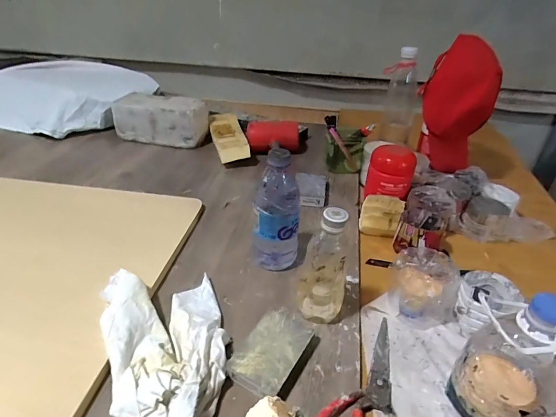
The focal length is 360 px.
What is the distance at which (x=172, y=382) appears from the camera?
368 millimetres

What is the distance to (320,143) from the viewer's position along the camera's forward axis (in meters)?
0.994

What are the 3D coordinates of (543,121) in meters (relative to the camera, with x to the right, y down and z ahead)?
(0.851, -0.280, 1.156)

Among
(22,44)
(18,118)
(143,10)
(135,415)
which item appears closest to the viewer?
(135,415)

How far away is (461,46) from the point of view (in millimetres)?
673

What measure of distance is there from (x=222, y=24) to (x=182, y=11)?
0.548 ft

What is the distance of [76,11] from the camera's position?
1486 millimetres

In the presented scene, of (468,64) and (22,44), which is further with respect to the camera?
(22,44)

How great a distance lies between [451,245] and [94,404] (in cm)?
59.1

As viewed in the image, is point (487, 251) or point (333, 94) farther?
point (333, 94)

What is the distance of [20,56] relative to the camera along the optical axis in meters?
1.276

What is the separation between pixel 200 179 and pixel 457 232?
1.777 feet

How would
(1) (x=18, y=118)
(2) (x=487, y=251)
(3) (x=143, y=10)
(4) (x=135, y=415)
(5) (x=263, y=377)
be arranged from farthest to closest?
(3) (x=143, y=10) > (1) (x=18, y=118) > (2) (x=487, y=251) > (5) (x=263, y=377) > (4) (x=135, y=415)

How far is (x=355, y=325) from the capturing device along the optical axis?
491mm

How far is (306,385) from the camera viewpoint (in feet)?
1.378

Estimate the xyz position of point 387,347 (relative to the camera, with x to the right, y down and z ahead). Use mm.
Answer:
(143, 182, 469)

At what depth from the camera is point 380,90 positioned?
1191 mm

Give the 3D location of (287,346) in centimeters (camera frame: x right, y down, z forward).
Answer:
(1.1, 16.7, 43.6)

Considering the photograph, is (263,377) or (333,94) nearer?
(263,377)

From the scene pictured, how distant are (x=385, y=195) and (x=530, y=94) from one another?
0.798 meters

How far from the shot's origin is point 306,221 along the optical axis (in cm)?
69.1

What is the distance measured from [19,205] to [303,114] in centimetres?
96.5

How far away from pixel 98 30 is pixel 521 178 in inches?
64.73
